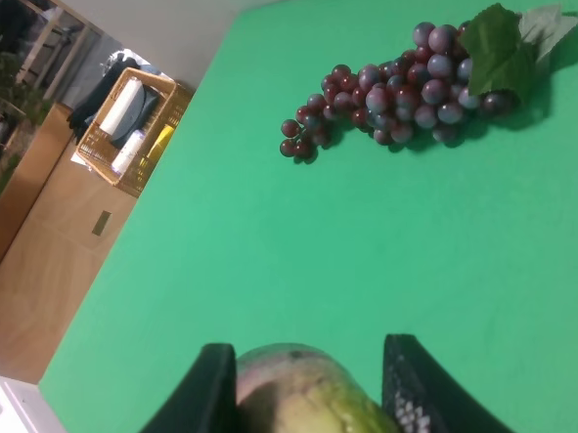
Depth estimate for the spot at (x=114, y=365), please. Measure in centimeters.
64.0 cm.
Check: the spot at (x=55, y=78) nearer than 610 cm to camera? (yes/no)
Yes.
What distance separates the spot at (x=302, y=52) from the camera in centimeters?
68.9 cm.
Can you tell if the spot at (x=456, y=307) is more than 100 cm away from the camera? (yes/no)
No.
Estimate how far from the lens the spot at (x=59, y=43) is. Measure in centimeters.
404.5 cm.
